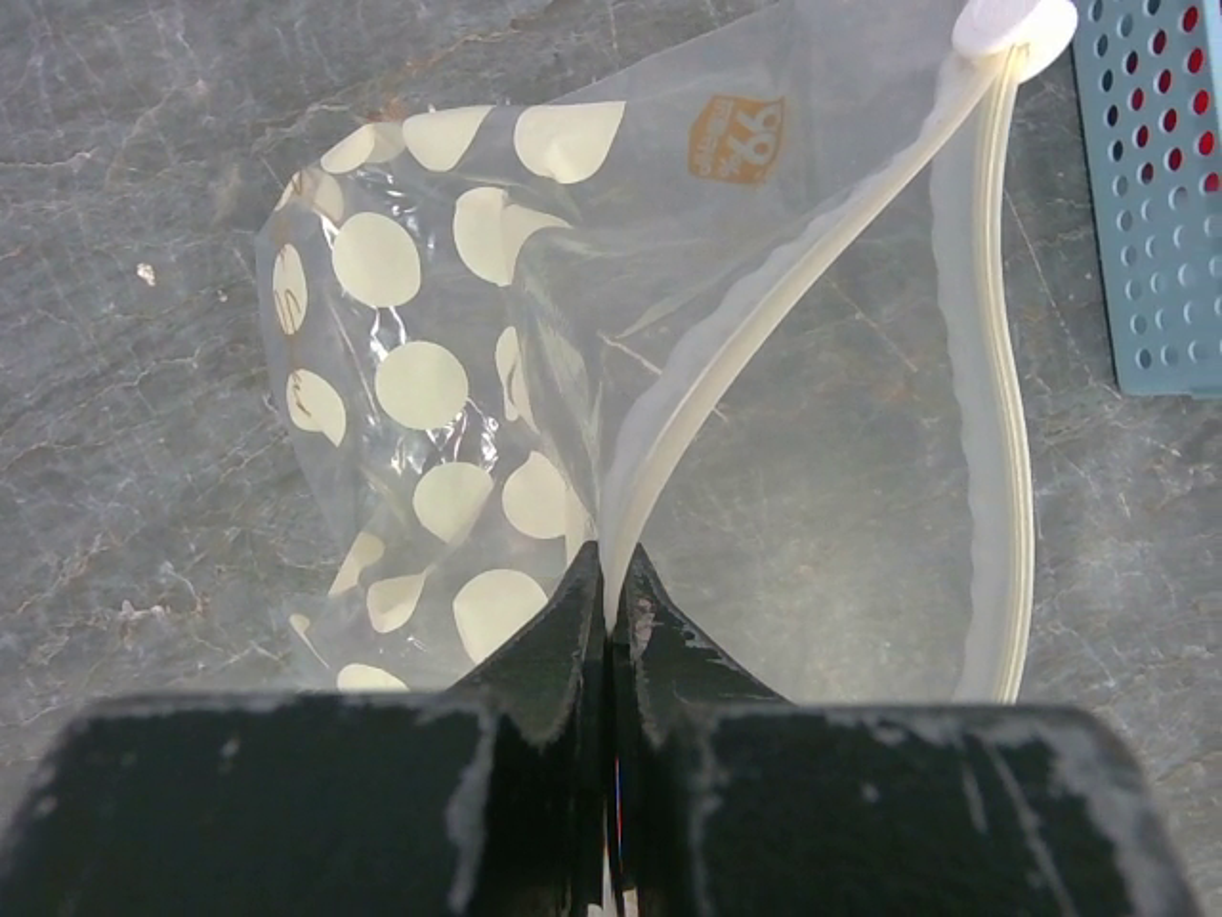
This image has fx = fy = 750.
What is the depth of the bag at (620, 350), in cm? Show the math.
True size ≈ 33.1 cm
Opposite edges: (268, 350), (1009, 350)
Size in the image = 1009 - 268 = 741 px
Depth = focal length * true size / size in the image = 750 * 33.1 / 741 = 33.5 cm
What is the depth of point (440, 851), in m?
0.030
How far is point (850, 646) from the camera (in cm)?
33.8
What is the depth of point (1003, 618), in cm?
34.0
